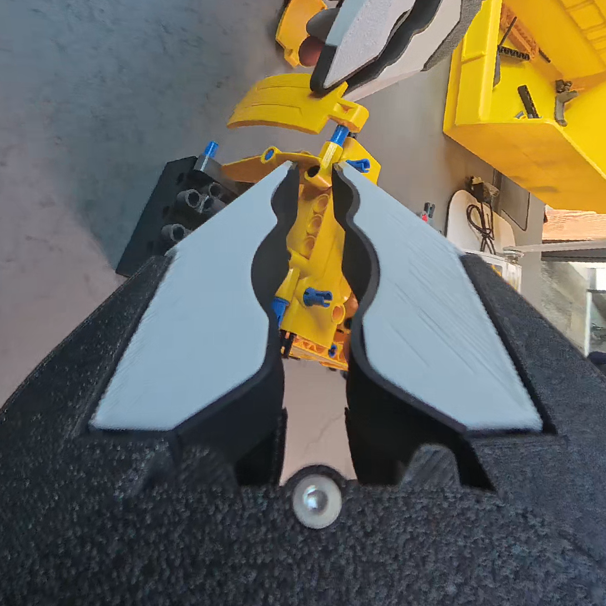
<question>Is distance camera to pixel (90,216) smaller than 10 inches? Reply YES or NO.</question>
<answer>YES</answer>
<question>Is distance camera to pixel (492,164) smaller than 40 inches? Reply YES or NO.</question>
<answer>YES</answer>
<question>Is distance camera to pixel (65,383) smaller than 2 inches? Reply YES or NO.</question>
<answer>NO</answer>
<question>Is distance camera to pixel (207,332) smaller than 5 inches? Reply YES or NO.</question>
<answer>YES</answer>
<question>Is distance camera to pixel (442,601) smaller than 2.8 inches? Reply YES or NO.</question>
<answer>YES</answer>
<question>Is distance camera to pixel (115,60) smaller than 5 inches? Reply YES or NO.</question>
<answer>NO</answer>
